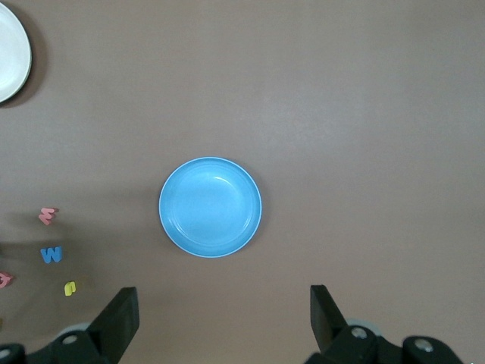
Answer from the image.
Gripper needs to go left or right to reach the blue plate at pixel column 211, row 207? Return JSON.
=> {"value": "left"}
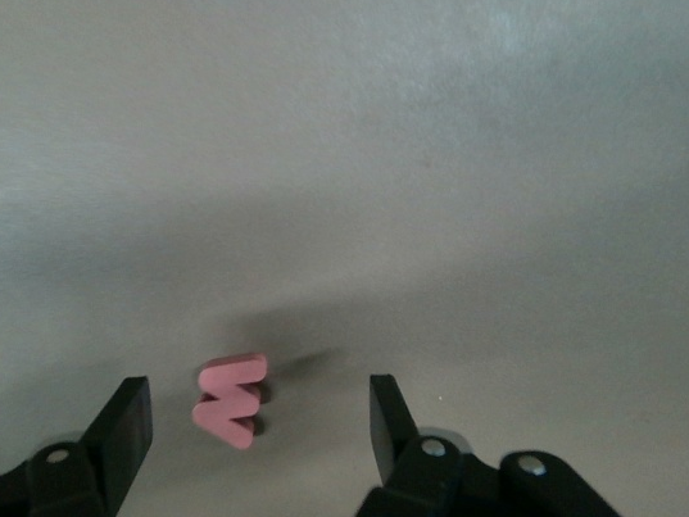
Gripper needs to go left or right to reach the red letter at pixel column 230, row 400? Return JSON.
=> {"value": "left"}
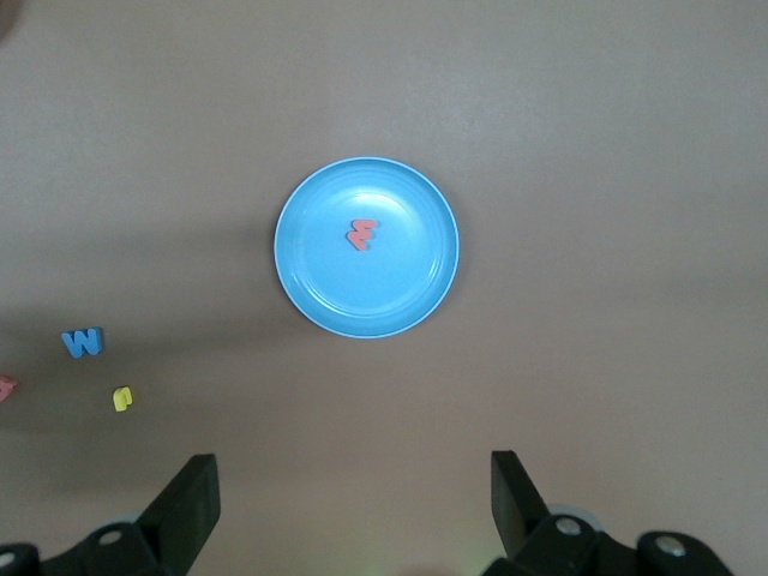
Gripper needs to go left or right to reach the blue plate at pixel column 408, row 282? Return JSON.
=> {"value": "right"}
